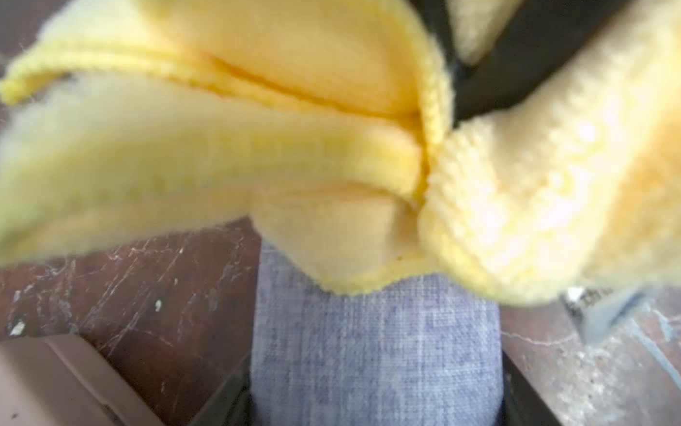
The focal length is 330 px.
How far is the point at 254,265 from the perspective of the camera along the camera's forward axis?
0.13 metres

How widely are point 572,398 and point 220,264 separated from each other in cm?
12.3

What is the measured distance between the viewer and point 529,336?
9.6 centimetres

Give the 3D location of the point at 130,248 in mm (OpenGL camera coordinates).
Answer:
(-84, -12, -144)

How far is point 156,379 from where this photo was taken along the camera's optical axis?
0.13m

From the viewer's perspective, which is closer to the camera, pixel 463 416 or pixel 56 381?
pixel 463 416

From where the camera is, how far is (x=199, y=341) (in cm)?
12.9

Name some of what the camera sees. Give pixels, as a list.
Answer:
- cloth (265, 121)
- blue-grey woven-fabric eyeglass case (373, 372)

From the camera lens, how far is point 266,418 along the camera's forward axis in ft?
0.26

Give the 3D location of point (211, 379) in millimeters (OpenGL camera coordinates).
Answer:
(-44, -53, -125)

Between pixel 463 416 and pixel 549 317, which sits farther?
pixel 549 317

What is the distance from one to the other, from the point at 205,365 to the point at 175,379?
0.041ft

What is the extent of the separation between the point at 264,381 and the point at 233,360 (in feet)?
0.16

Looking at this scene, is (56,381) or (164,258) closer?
(56,381)

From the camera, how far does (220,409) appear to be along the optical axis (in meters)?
0.09

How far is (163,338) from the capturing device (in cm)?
13.3

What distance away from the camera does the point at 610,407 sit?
0.288 ft

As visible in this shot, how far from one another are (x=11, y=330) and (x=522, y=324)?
0.651 ft
